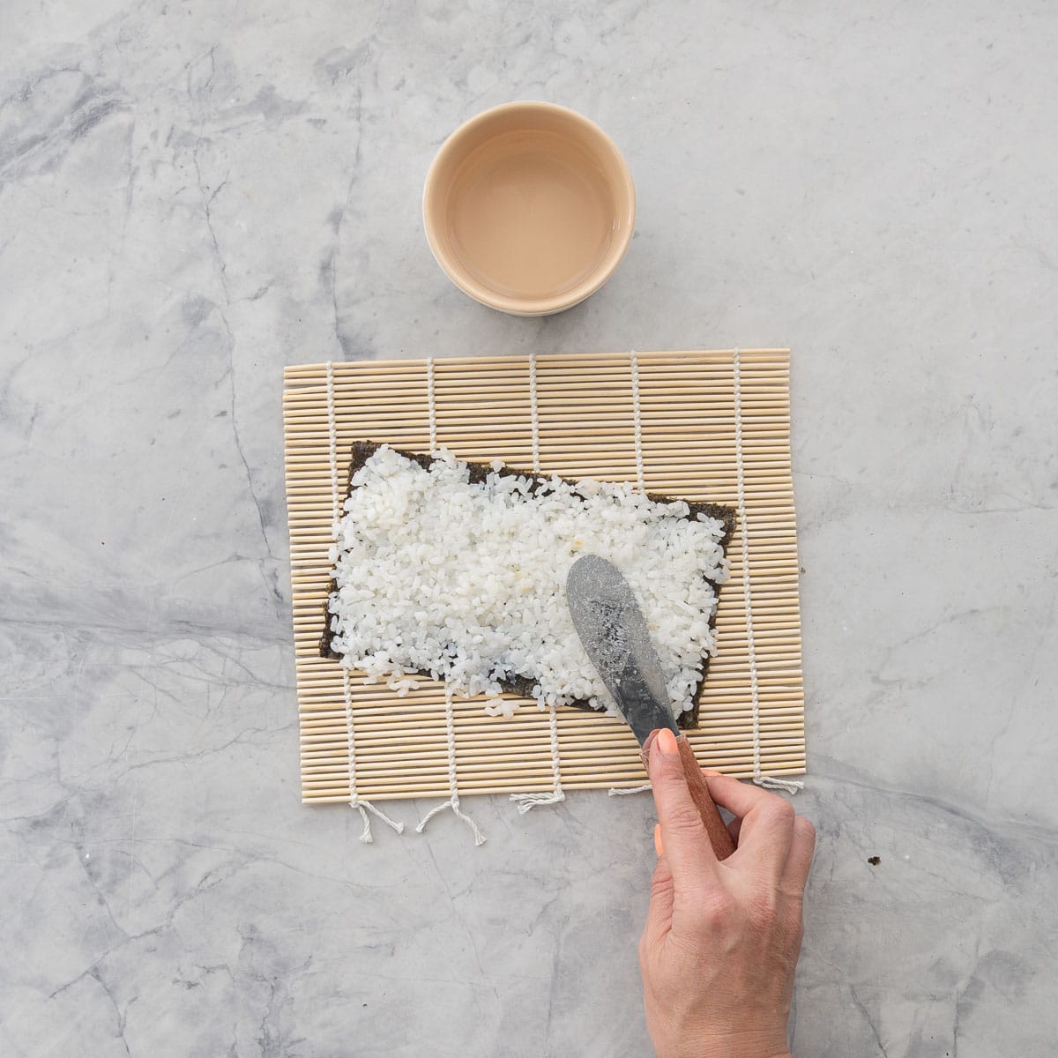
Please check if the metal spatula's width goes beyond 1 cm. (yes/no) Yes.
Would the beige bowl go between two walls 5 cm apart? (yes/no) No.
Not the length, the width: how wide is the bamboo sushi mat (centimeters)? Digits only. 25.2
